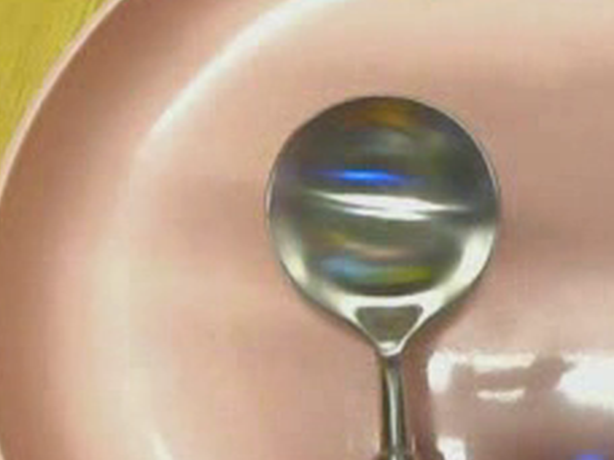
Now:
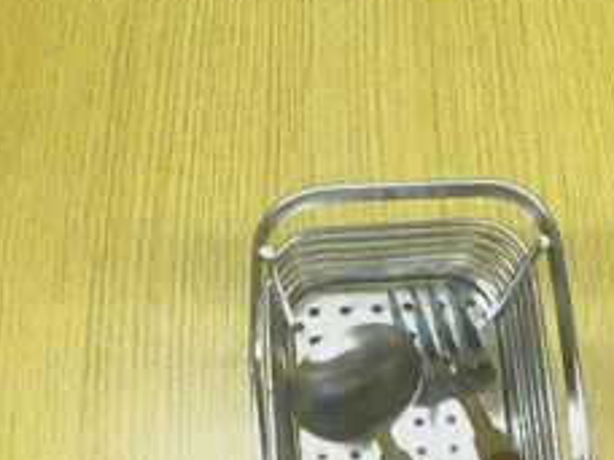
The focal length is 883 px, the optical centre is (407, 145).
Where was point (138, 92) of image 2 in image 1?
out of view
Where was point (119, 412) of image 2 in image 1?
out of view
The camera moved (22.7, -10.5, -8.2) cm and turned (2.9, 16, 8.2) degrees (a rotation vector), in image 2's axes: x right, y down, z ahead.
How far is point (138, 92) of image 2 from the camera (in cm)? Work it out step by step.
Match in image 1: out of view, so can't triangulate
Depth ~ 34.2 cm
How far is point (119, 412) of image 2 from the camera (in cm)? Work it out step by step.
Match in image 1: out of view, so can't triangulate
Depth ~ 28.4 cm
